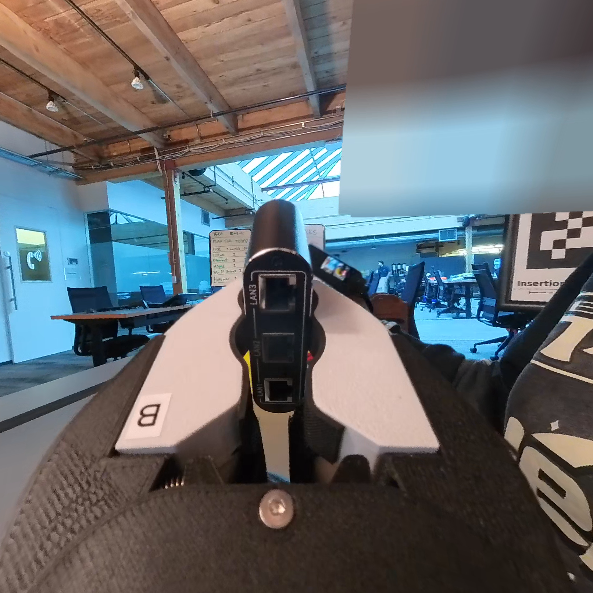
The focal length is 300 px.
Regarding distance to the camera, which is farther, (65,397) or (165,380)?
(65,397)

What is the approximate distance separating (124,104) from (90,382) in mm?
4557

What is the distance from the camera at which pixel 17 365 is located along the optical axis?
3817 mm

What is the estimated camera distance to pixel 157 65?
3.348m

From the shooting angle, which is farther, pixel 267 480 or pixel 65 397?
pixel 65 397

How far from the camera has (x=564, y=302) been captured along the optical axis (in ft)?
0.864

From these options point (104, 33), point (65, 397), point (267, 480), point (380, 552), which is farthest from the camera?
point (104, 33)

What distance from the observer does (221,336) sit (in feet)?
0.299

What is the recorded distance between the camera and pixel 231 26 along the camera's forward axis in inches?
116.94

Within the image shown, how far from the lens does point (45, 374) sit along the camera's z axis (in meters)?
3.372

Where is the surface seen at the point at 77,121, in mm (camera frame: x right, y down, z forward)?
(-3208, -2540, 4238)

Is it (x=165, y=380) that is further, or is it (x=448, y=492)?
(x=165, y=380)

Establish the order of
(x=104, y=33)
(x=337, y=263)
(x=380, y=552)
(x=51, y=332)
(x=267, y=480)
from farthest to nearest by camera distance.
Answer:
(x=51, y=332) → (x=104, y=33) → (x=337, y=263) → (x=267, y=480) → (x=380, y=552)

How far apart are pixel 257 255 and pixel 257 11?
3847 millimetres

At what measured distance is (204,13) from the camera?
2805mm

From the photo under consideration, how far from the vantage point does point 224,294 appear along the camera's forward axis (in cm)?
11.2

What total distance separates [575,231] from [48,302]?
5947 mm

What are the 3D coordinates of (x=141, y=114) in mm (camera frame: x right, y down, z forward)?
(-2205, -2560, 4173)

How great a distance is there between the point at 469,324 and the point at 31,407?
555.0cm

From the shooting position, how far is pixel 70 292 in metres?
2.681

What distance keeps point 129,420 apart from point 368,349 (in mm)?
65

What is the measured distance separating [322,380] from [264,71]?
4480 millimetres

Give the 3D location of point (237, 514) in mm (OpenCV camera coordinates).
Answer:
(-10, 36, 47)
